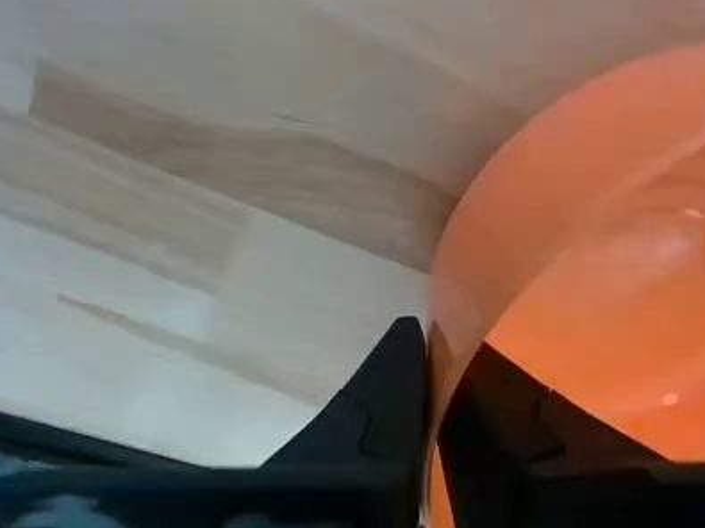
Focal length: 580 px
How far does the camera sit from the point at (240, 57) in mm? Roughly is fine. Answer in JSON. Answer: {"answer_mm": 102}
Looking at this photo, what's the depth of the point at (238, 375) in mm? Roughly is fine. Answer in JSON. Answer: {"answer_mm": 152}
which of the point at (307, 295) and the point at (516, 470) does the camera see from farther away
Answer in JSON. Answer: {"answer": "point at (307, 295)"}
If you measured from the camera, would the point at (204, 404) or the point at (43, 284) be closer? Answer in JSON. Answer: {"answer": "point at (43, 284)"}
